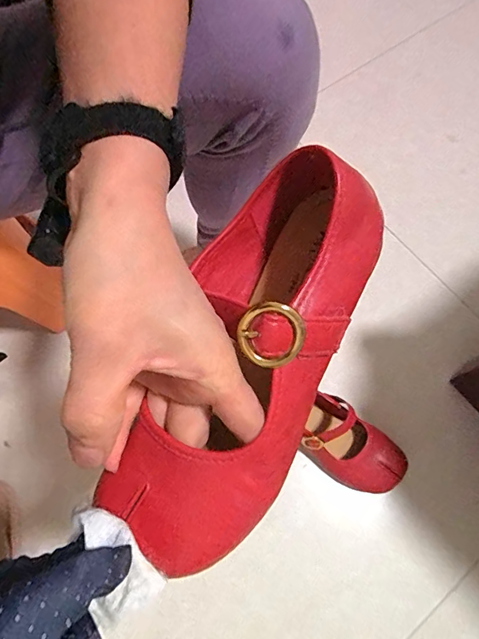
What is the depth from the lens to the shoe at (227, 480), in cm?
23.1
